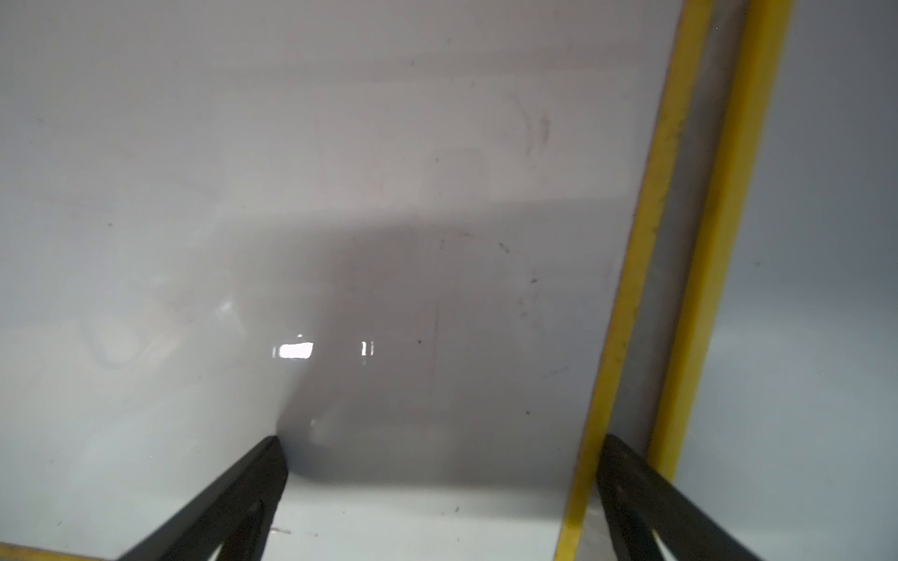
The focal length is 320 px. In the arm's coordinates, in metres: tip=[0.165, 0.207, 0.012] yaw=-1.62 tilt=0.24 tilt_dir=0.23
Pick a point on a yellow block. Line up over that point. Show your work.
Yellow block: pixel (753, 51)
Where the gripper would land: (443, 439)
Offset right in the picture: about 0.070 m
Offset up in the picture: about 0.102 m
Picture right, in the arm's axes = (cos(yaw), sin(yaw)) = (cos(-1.62), sin(-1.62)) = (-0.049, -0.999)
Picture up, in the arm's axes = (-sin(yaw), cos(yaw)) = (0.999, -0.049)
Move = offset right * picture right + offset up * picture up = 0.070 * (-0.049, -0.999) + 0.102 * (0.999, -0.049) = (0.098, -0.075) m
Target = tip + move = (0.165, 0.207) + (0.098, -0.075) = (0.263, 0.132) m
Distance to move = sqrt(0.098^2 + (-0.075)^2) = 0.123 m
Lined up already (within 0.02 m)? 0.123 >= 0.02, so no
